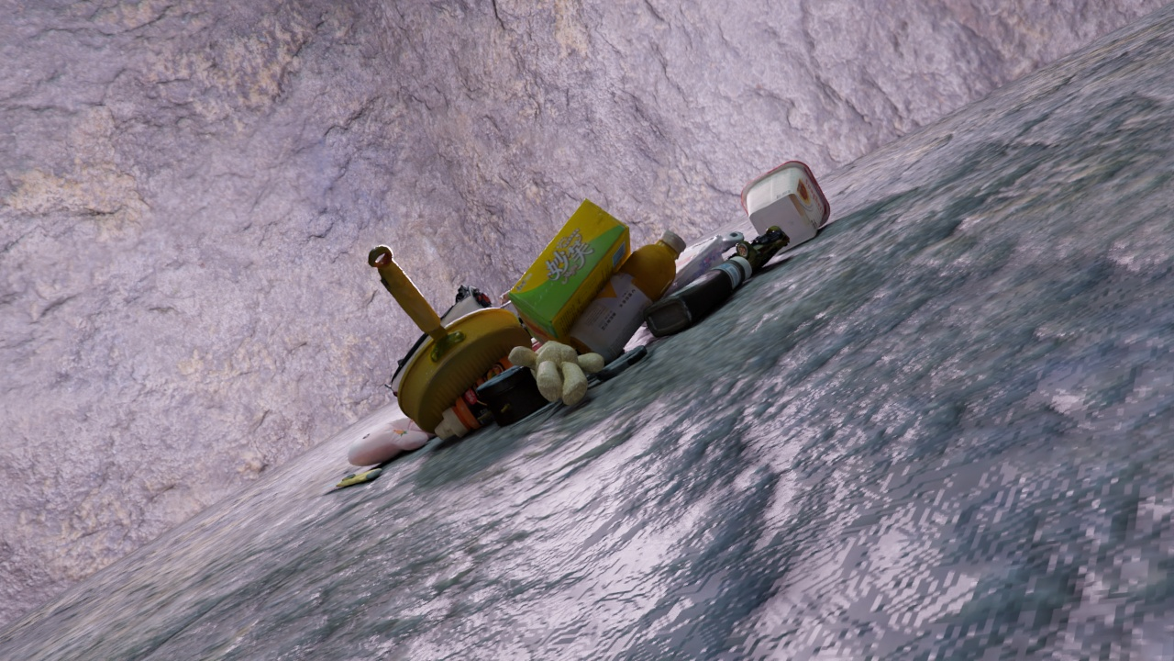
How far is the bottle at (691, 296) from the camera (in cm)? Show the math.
Edges: (648, 329), (751, 266)
True span ≈ 15.2 cm
Span in the image = √((751 - 648)² + (329 - 266)²) = 121 px
Focal length ≈ 840 px
Depth = focal length × true span / span in the image = 840 × 15.2 / 121 = 105.5 cm
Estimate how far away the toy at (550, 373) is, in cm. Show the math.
Edges: (508, 358), (587, 382)
True span ≈ 8.9 cm
Span in the image = √((587 - 508)² + (382 - 358)²) = 83 px
Depth = focal length × true span / span in the image = 840 × 8.9 / 83 = 90.1 cm
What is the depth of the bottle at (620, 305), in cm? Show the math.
Edges: (677, 234), (582, 352)
True span ≈ 19.1 cm
Span in the image = √((677 - 582)² + (352 - 234)²) = 151 px
Depth = focal length × true span / span in the image = 840 × 19.1 / 151 = 106.3 cm
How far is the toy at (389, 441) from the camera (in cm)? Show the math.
Edges: (349, 463), (427, 432)
True span ≈ 12.7 cm
Span in the image = √((427 - 349)² + (463 - 432)²) = 84 px
Depth = focal length × true span / span in the image = 840 × 12.7 / 84 = 127.0 cm
